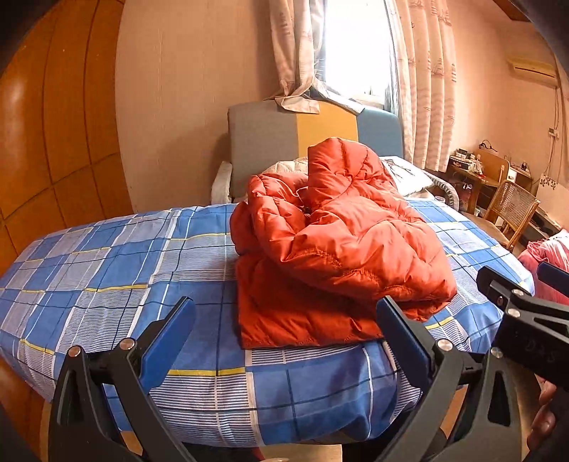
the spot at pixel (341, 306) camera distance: 23cm
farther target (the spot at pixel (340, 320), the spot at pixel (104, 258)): the spot at pixel (104, 258)
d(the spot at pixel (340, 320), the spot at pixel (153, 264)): 36cm
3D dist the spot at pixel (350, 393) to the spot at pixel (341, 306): 10cm
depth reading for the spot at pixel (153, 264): 38cm
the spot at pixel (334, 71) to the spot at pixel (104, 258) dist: 167cm
